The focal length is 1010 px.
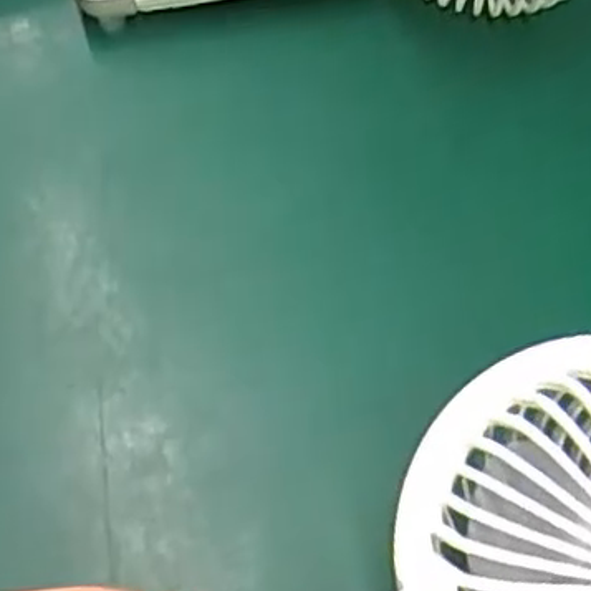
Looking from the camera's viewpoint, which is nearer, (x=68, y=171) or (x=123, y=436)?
(x=123, y=436)

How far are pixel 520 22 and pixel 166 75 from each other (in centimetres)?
11.9

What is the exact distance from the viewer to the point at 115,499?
0.874 ft

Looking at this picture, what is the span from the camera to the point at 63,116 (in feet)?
1.024

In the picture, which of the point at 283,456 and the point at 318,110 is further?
the point at 318,110

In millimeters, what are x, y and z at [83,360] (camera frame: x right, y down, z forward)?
(-58, 18, 277)

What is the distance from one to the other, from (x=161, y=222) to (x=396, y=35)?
0.345 ft

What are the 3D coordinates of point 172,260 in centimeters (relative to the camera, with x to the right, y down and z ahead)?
(-3.5, -1.0, 28.8)

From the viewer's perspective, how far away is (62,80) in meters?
0.315

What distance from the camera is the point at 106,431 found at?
271mm

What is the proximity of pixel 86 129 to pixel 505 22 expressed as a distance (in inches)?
5.64

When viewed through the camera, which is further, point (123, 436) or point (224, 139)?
point (224, 139)

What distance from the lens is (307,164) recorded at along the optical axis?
0.308m

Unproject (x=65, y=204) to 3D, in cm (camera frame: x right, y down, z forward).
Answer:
(-6.9, -2.7, 29.9)

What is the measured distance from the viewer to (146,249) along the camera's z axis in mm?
289

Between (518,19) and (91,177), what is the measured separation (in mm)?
151

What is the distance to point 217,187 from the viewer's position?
298 millimetres

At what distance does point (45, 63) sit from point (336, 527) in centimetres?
16.9

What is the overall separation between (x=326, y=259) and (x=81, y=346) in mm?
76

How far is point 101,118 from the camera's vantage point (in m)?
0.310

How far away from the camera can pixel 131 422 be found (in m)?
0.271
